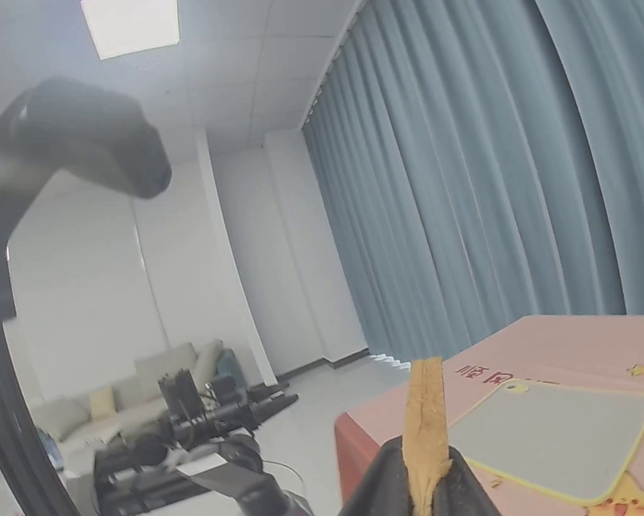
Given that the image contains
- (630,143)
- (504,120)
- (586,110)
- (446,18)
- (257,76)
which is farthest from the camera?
(257,76)

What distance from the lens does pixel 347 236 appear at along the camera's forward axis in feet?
10.74

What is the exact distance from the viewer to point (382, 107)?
208.2 cm

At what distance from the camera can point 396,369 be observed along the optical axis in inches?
112.64

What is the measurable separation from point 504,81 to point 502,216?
2.008 feet

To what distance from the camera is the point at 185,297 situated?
363.3cm

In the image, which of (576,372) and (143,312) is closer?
(576,372)

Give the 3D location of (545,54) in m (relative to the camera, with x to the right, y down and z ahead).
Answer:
(0.752, -0.776, 0.874)

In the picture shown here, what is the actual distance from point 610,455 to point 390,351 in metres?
2.93

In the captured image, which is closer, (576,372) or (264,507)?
(576,372)

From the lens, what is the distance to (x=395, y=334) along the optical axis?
2.80m

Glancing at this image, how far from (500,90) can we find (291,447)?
94.58 inches

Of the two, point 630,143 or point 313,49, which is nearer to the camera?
point 630,143

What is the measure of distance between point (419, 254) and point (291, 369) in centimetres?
231.3

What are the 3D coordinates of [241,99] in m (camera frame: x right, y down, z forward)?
(-0.815, -1.481, 2.987)

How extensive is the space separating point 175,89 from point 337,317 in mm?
2735

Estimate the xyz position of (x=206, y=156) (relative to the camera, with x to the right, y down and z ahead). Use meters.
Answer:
(-1.193, -1.009, 3.289)

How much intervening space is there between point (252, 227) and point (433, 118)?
2681 millimetres

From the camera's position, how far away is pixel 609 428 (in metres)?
0.23

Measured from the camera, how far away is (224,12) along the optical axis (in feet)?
6.26

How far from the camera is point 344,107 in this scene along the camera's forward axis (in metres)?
2.67

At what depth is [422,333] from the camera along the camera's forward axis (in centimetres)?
232.2

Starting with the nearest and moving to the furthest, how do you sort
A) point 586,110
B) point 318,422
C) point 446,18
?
point 586,110 → point 446,18 → point 318,422
